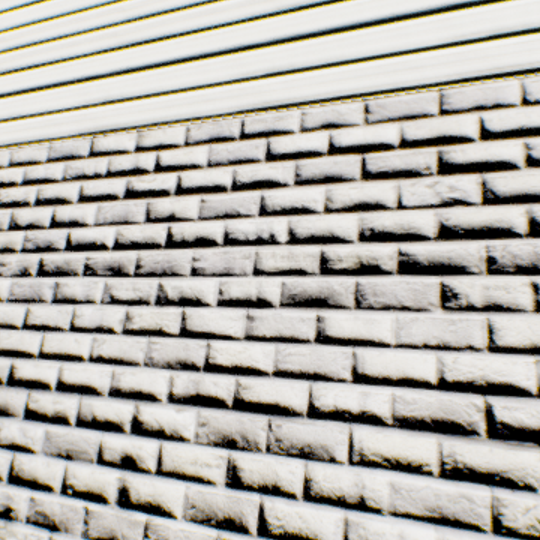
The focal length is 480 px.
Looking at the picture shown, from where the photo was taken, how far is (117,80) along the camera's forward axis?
7.64ft

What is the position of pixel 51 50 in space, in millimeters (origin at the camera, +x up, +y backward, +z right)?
(1212, -2594, -1207)

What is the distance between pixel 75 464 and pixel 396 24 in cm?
205

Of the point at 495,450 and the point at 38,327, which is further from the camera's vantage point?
the point at 38,327

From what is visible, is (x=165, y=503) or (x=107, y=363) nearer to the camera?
(x=165, y=503)

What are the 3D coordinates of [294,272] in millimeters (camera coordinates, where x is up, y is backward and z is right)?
(-7, -1685, 83)

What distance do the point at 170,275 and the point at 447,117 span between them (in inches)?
45.5

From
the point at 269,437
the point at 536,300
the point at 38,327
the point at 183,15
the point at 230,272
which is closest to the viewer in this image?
the point at 536,300

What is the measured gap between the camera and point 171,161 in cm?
204

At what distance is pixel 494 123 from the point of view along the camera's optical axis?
1.62m

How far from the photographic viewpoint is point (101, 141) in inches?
87.6

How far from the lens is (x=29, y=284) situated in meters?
2.08

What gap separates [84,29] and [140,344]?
6.01 ft

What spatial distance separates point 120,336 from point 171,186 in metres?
0.65

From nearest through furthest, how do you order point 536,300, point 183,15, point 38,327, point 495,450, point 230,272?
point 495,450, point 536,300, point 230,272, point 38,327, point 183,15

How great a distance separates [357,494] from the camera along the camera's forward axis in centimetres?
139

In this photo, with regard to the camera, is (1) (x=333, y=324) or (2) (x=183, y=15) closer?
(1) (x=333, y=324)

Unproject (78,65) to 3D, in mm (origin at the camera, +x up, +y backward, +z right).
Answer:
(1074, -2471, -1006)

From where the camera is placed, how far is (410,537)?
1.32m

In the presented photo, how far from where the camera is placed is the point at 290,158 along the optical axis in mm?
1847

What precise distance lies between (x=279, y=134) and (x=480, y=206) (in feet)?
2.61

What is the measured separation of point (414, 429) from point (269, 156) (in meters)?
1.11

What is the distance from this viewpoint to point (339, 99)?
1.86 metres
